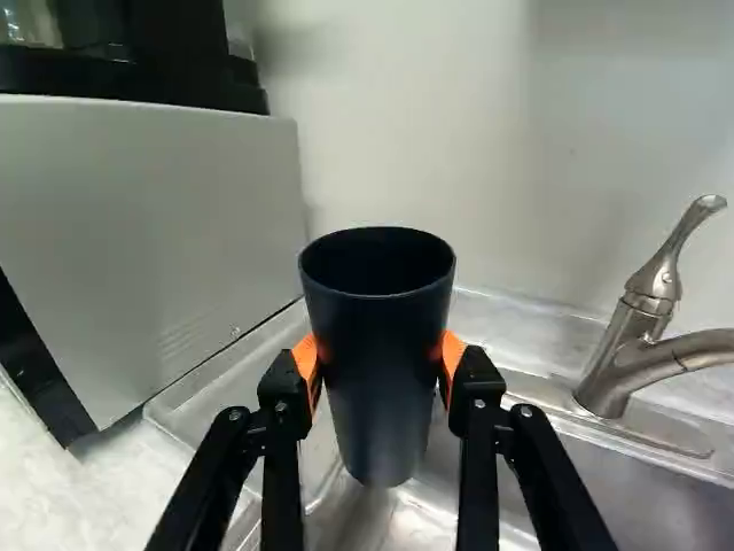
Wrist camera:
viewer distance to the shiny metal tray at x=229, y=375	38.7 cm
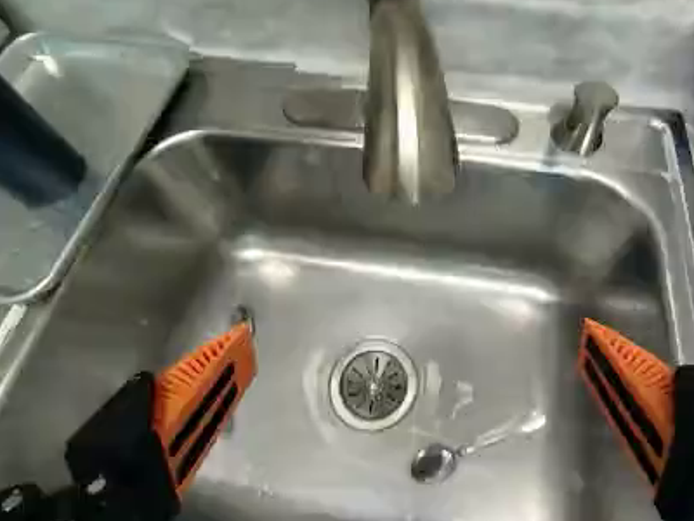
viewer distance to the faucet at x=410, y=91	19.4 cm
